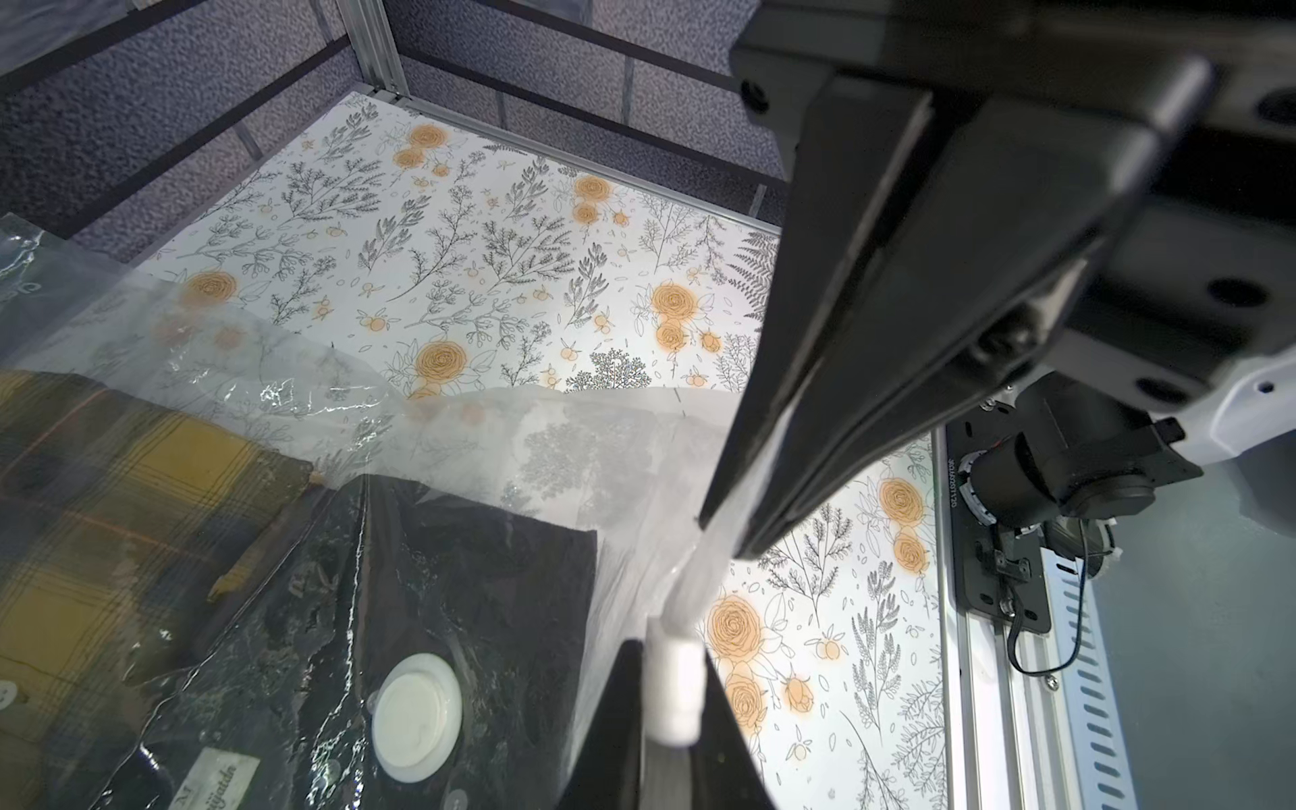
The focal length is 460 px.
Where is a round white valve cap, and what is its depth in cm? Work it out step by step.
Pixel: (420, 701)
Opposite edges: (373, 716), (461, 719)
Size in the image = sqrt((461 - 373)**2 + (719 - 716)**2) = 88 px
Actual size ~ 4.4 cm
Depth = focal length * actual size / size in the image = 460 * 4.4 / 88 = 23.0 cm
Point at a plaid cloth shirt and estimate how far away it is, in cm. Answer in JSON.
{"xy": [142, 496], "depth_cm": 25.0}
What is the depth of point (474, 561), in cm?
27.5
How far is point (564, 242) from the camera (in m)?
0.468
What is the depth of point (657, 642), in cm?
8.0
